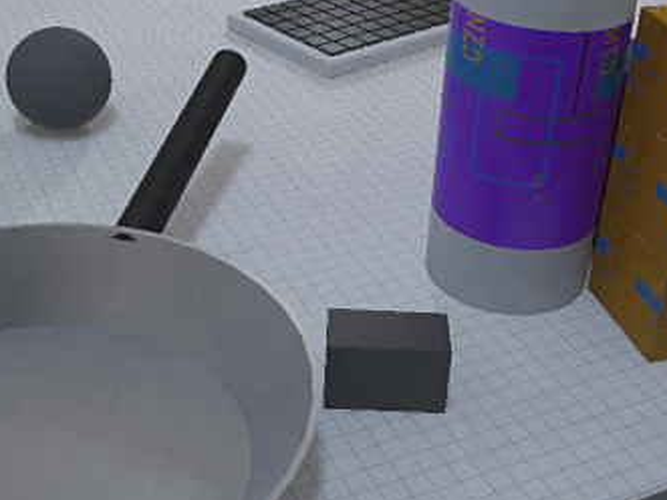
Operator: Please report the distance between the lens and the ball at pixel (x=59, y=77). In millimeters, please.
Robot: Approximately 654 millimeters
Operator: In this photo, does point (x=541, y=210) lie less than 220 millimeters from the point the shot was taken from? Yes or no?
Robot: No
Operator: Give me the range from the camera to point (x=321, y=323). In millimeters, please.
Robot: Approximately 529 millimeters
